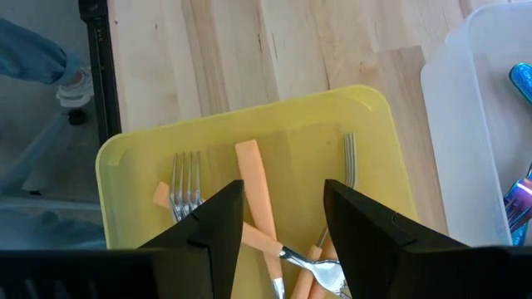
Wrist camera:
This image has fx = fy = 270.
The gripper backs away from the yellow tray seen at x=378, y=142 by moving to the left.
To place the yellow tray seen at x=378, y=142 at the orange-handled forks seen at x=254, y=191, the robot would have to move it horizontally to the left in the image.
